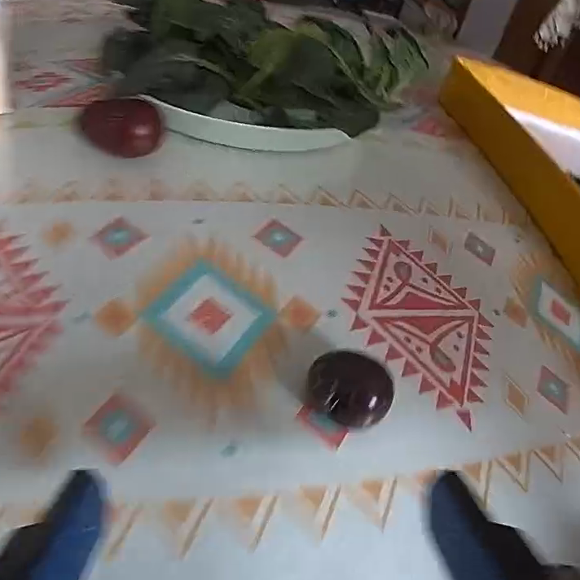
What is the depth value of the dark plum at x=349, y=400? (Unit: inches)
approximately 6.2 inches

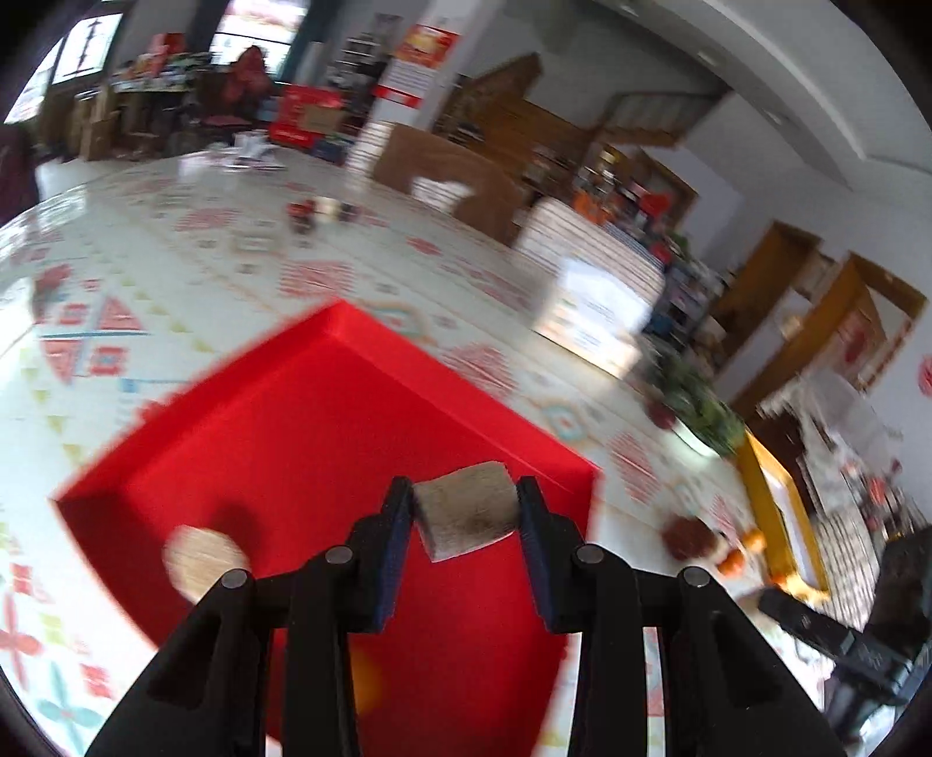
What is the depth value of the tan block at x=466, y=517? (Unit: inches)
approximately 4.1 inches

